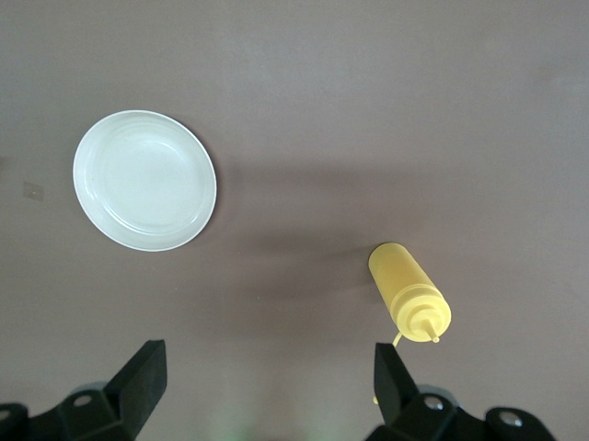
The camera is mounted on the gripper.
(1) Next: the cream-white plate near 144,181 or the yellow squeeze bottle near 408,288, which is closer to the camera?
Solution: The yellow squeeze bottle
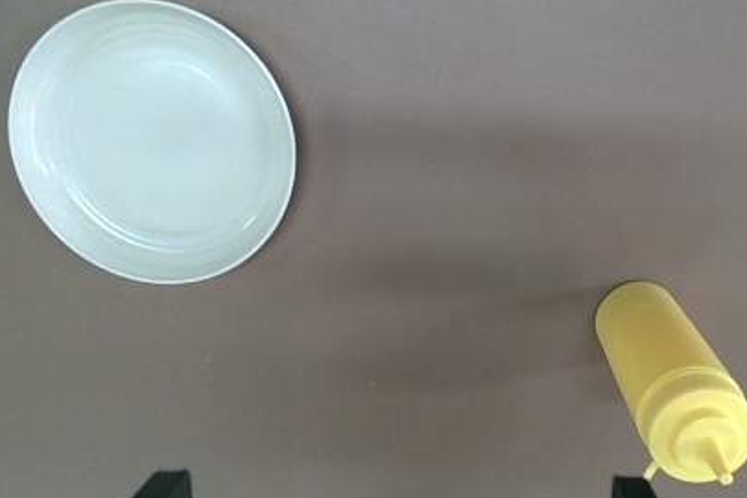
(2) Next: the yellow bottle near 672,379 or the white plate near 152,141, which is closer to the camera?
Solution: The yellow bottle
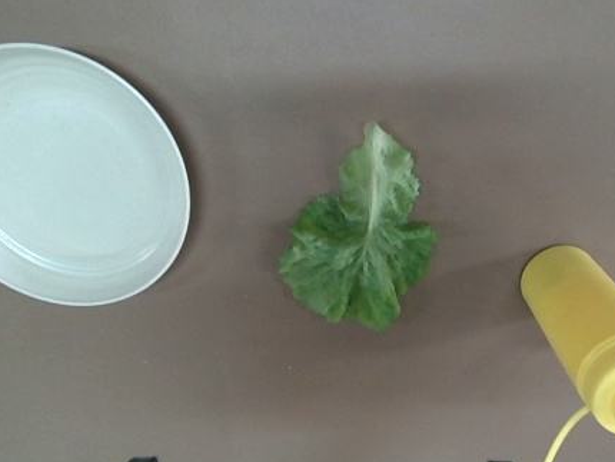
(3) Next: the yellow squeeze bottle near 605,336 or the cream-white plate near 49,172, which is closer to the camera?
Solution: The yellow squeeze bottle
